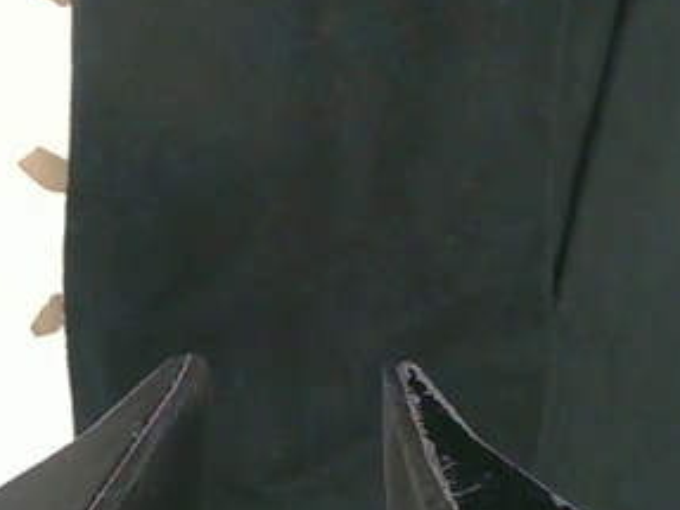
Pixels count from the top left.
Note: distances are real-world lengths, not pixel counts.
**Question:** So how far is the spot at pixel x=17, y=236 from the spot at pixel x=441, y=506? Tell me briefly.
**Answer:** Around 5.1 inches, point to point.

**Question:** So how far is the spot at pixel x=328, y=110 from the spot at pixel x=553, y=421? Tell me briefly.
**Answer:** Around 4.0 inches, point to point.

**Question:** So how far is the spot at pixel x=581, y=17 from the spot at pixel x=313, y=81? Tell me briefly.
**Answer:** Around 2.5 inches, point to point.

**Question:** Who is nearer to the camera, the spot at pixel x=553, y=421 or the spot at pixel x=441, y=506? Tell me briefly.
**Answer:** Going with the spot at pixel x=441, y=506.

